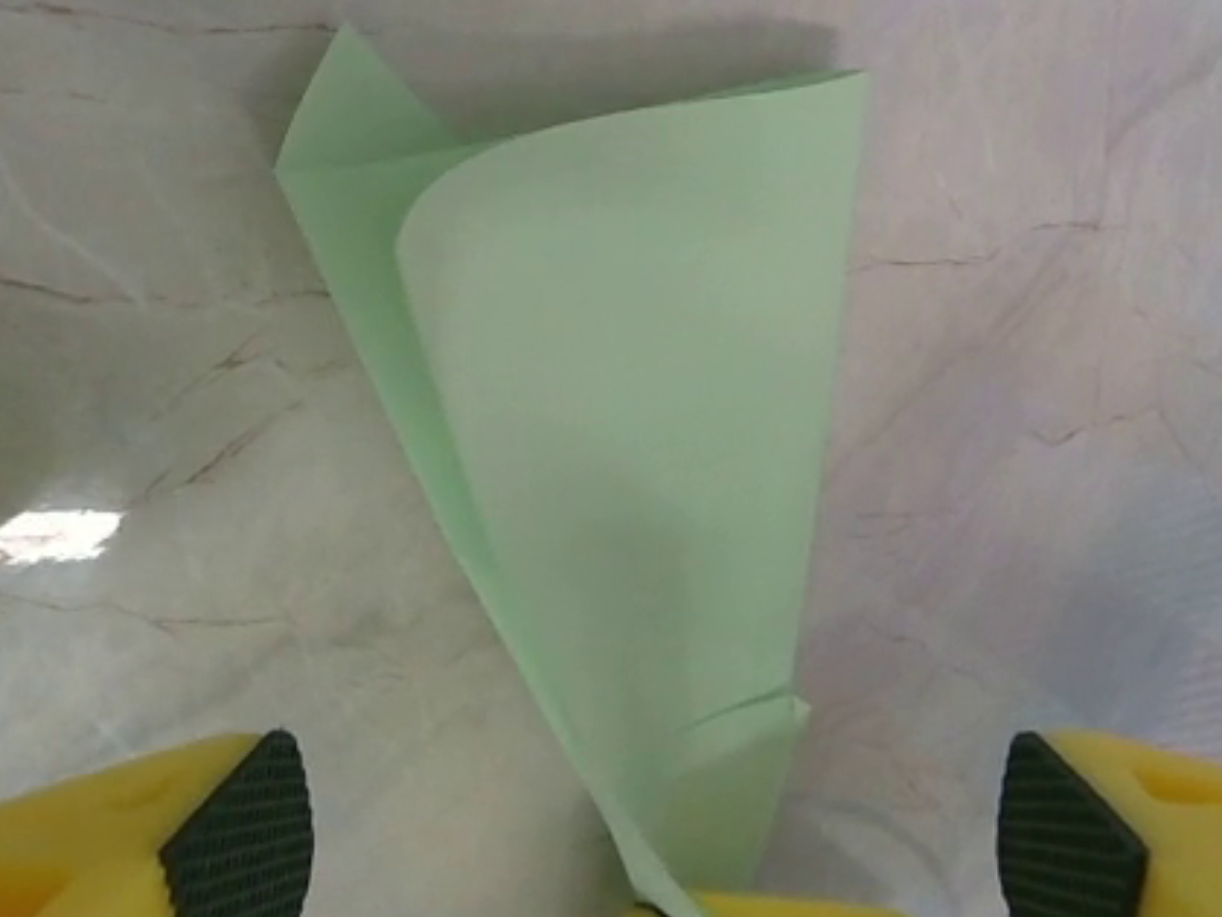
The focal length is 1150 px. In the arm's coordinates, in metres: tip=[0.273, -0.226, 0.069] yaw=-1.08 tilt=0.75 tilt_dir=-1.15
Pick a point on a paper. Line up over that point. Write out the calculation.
Paper: at (589, 310)
Where the gripper would land: (328, 517)
Error right in the image ~ 0.035 m
Error up in the image ~ 0.015 m
Image right, in the arm's axes = (cos(yaw), sin(yaw)) = (cos(-1.08), sin(-1.08)) = (0.471, -0.882)
Image up, in the arm's axes = (-sin(yaw), cos(yaw)) = (0.882, 0.471)
Move = error right * image right + error up * image up = 0.035 * (0.471, -0.882) + 0.015 * (0.882, 0.471) = (0.030, -0.024) m
Target = tip + move = (0.273, -0.226) + (0.030, -0.024) = (0.303, -0.250) m
Distance to move = sqrt(0.030**2 + (-0.024)**2) = 0.038 m
Lined up already (within 0.02 m)? 0.038 >= 0.02, so no
